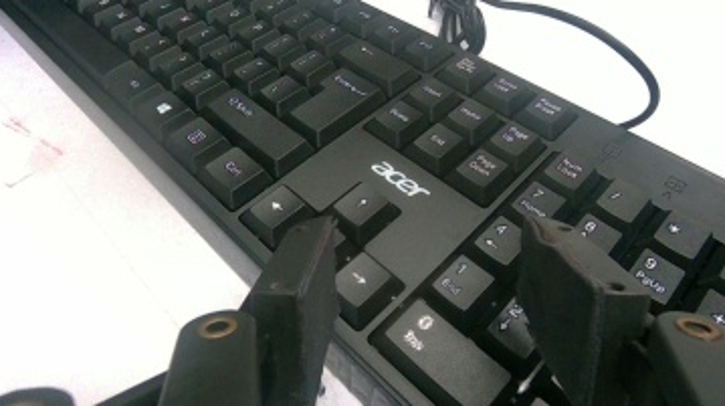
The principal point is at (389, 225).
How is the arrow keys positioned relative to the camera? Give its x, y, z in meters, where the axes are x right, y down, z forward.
[-0.007, -0.003, 0.138]
